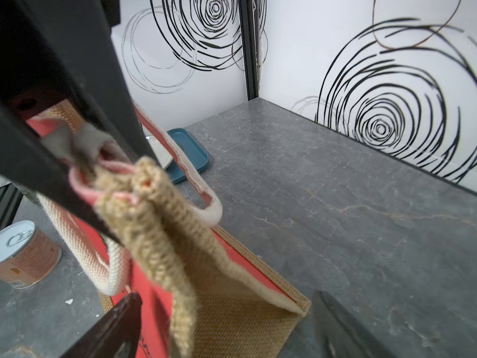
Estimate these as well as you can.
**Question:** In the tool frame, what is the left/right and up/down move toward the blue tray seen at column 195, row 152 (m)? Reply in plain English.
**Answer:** It's 0.084 m left and 0.073 m down.

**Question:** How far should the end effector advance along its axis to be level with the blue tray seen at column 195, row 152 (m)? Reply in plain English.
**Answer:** The blue tray seen at column 195, row 152 is 0.422 m ahead.

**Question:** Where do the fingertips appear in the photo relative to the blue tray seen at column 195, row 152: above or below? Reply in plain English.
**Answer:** The fingertips appear below the blue tray seen at column 195, row 152 in the photo.

